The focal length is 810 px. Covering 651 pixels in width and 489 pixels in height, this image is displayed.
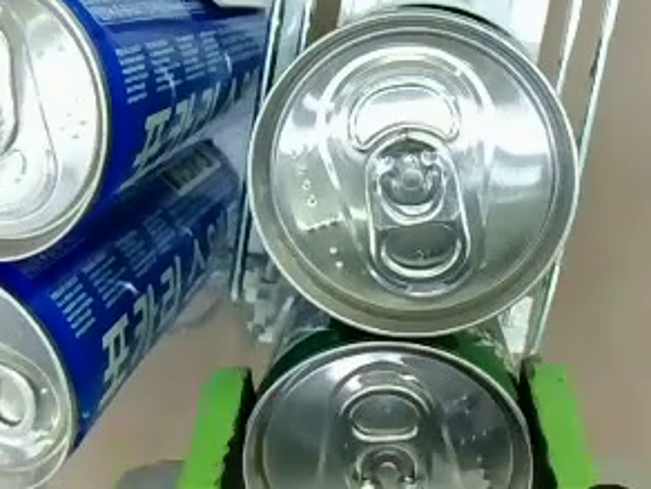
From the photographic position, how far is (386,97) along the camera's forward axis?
0.504ft

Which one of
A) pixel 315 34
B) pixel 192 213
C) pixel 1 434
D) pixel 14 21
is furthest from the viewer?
pixel 315 34

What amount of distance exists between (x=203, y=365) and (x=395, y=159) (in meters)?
0.169

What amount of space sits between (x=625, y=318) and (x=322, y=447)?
166mm

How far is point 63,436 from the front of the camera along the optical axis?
147 mm

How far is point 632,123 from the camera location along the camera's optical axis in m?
0.251

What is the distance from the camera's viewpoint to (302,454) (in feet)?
0.473

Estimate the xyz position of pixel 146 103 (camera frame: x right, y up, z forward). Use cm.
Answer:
(-3.2, 2.4, 14.1)

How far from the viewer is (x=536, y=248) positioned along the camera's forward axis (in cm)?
15.4

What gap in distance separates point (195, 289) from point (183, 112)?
7.0 centimetres

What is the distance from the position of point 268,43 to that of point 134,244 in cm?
8.8

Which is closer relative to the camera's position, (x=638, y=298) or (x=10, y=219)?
(x=10, y=219)

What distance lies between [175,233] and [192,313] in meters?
0.074

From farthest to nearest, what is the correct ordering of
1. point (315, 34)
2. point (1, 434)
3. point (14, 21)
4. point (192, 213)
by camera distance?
point (315, 34) → point (192, 213) → point (1, 434) → point (14, 21)

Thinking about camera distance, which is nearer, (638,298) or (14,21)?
(14,21)

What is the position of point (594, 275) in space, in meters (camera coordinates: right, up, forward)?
(0.092, -0.012, 0.269)

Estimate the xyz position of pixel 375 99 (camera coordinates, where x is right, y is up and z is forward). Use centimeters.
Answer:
(1.0, 2.8, 15.4)

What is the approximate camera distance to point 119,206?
185 millimetres

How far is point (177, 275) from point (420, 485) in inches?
3.40

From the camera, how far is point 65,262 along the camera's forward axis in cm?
15.7

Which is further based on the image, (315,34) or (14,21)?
(315,34)

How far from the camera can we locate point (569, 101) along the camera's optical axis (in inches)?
9.84

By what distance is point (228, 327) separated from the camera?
294 millimetres
